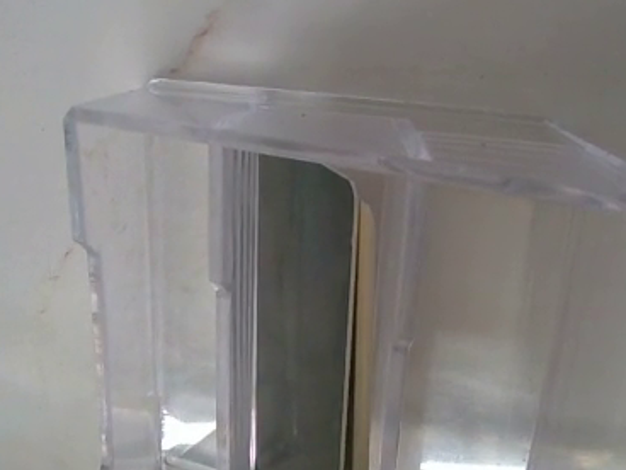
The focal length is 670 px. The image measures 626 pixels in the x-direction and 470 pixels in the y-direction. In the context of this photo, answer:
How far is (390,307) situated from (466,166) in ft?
0.13

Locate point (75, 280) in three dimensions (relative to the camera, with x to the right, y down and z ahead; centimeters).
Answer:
(-6.5, 1.3, 18.7)

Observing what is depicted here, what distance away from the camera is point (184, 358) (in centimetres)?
17.8

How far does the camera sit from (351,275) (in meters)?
0.14

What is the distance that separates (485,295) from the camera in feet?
0.46

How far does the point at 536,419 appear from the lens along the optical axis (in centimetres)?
14.2

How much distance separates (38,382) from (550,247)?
15.4 centimetres

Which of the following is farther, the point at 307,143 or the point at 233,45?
the point at 233,45

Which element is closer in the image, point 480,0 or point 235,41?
point 480,0

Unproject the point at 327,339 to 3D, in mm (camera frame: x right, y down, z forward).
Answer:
(3, 23, 146)

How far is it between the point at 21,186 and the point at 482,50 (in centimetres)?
12.7

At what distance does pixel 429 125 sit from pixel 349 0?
0.03 meters

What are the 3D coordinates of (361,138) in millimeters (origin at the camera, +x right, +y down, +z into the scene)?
(9, -18, 128)

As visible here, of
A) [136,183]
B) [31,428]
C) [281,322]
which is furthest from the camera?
[31,428]

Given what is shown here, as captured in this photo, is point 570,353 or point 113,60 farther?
point 113,60

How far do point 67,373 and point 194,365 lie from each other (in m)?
0.05

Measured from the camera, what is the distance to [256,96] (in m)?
0.15

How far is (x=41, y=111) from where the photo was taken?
178mm

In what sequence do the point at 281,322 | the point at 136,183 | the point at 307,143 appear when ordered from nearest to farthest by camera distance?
the point at 307,143, the point at 281,322, the point at 136,183

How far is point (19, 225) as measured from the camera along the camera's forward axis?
0.19 m

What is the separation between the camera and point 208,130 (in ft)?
0.45

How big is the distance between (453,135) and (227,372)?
0.245ft

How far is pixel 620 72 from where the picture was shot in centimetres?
12.1
